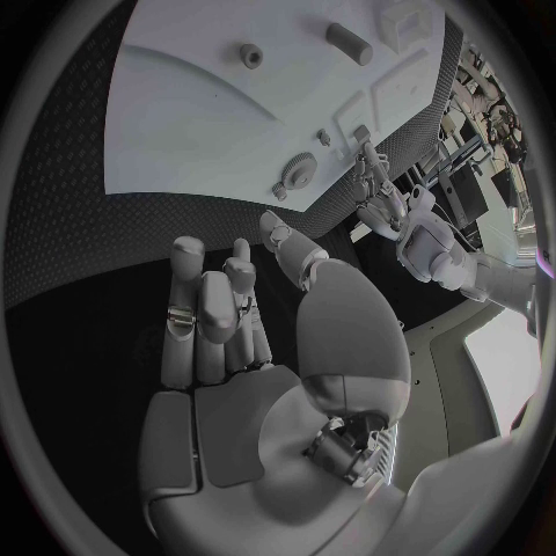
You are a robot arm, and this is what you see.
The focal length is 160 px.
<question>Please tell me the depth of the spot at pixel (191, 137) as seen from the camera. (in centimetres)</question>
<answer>10.5 centimetres</answer>
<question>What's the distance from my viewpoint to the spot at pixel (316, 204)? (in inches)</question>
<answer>15.5 inches</answer>
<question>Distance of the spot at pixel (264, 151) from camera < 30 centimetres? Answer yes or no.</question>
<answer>yes</answer>
